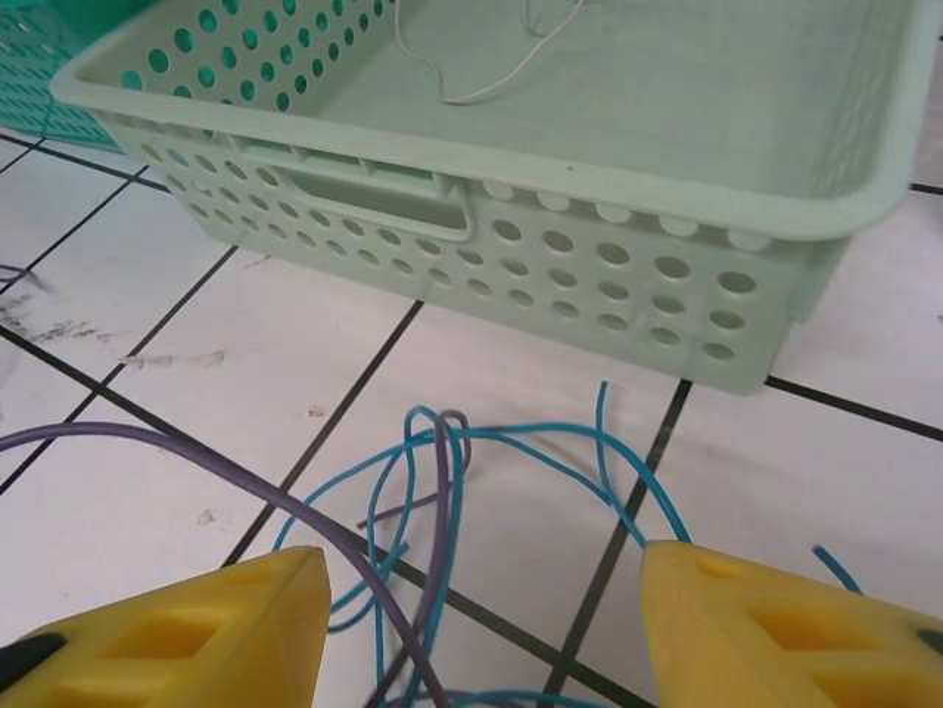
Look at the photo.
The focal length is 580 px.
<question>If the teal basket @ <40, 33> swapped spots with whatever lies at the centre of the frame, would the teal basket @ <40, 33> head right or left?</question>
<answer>right</answer>
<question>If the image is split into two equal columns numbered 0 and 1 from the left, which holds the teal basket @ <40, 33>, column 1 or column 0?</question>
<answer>column 0</answer>
